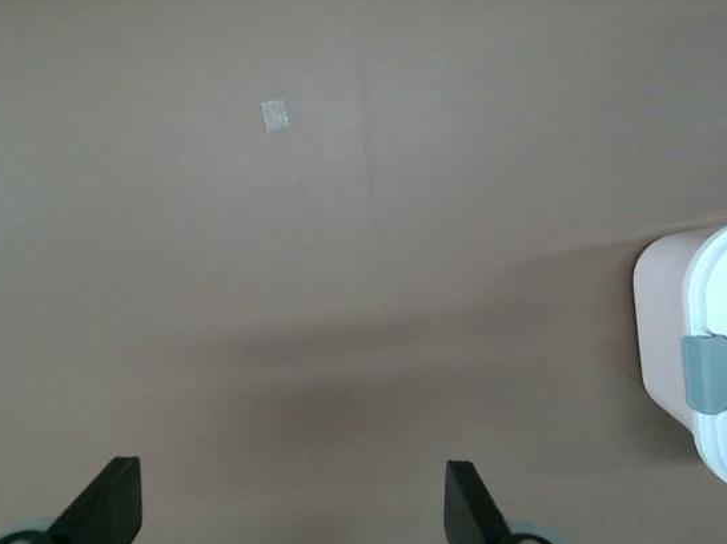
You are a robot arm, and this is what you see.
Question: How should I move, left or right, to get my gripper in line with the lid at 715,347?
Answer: Right

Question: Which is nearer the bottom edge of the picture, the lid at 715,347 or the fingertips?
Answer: The fingertips

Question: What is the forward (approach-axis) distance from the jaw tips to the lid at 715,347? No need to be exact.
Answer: Roughly 24 centimetres

